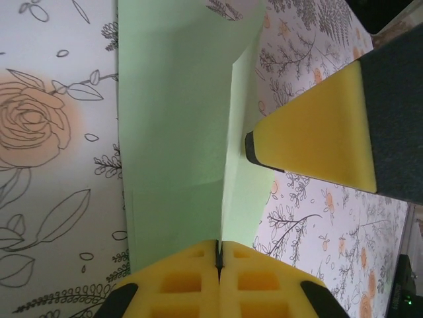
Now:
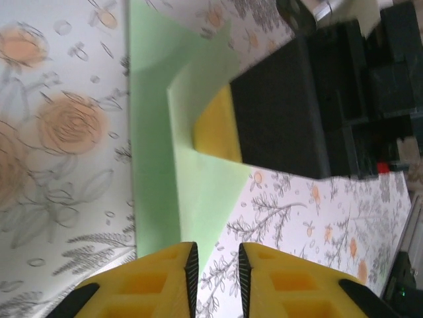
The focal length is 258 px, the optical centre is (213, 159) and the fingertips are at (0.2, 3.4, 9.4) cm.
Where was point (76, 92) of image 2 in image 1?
[32, 71]
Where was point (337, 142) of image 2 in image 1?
out of view
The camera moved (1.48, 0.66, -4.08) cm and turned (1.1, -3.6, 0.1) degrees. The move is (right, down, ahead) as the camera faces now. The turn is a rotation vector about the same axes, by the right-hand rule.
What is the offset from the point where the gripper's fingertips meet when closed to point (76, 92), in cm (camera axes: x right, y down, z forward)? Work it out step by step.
Match in image 1: (32, 71)
Lens distortion: small
Corrected for the turn = (32, 71) rotated by (-1.1, 3.6, -0.1) degrees = (56, 80)
Parallax in x = 56 - 76 = -20 px
Pixels from centre = 56 - 213 = -157 px
Depth = (focal length * move right - pixels from centre * move ahead) / parallax = (258 * 1.48 - (-157) * (-4.08)) / (-20) = (381.84 - 640.56) / (-20) = -258.72 / (-20) = 12.9 cm
Right of the camera = (x - centre x) * depth / focal length = (76 - 213) * 12.9 / 258 = -6.8 cm
Down from the camera = (y - centre y) * depth / focal length = (92 - 159) * 12.9 / 258 = -3.4 cm
Offset = (right, down, depth) - fingertips = (-6.8, -3.4, 12.9) - (0.2, 3.4, 9.4) = (-7.0, -6.8, 3.5) cm
Would the fingertips close on that exact spot? no
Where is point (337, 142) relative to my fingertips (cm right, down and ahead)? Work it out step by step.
Match in image 1: out of view, so can't triangulate
Depth by eye ~ 10.2 cm
Right of the camera = (x - centre x) * depth / focal length = (337 - 213) * 10.2 / 258 = 4.9 cm
Down from the camera = (y - centre y) * depth / focal length = (142 - 159) * 10.2 / 258 = -0.7 cm
Offset = (right, down, depth) - fingertips = (4.9, -0.7, 10.2) - (0.2, 3.4, 9.4) = (4.7, -4.1, 0.8) cm
Would the fingertips close on that exact spot? no
